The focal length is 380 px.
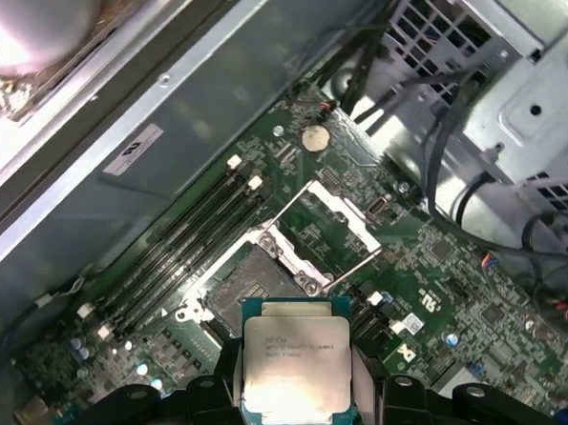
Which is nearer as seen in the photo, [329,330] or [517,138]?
[329,330]

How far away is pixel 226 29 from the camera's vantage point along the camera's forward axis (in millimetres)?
131

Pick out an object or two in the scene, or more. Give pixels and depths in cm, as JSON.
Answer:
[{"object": "cpu cover", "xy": [329, 227], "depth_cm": 27.8}]

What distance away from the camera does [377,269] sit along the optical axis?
277 millimetres

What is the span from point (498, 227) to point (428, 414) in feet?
0.784

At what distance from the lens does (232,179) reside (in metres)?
0.275

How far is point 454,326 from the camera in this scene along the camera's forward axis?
0.907 ft

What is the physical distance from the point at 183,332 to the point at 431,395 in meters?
0.202

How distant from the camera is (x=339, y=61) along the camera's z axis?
296mm

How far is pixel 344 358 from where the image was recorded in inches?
6.04

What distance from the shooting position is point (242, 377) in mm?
151

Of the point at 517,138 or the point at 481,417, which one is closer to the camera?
the point at 481,417

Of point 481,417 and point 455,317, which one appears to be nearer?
point 481,417

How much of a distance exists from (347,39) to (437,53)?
0.075 metres

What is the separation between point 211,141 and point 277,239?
0.083 meters

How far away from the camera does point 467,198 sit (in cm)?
28.3

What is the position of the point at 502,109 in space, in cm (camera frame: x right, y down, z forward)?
(11.4, -5.4, 19.9)

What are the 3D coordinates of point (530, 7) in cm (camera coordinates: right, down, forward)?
(13.1, -11.0, 20.2)
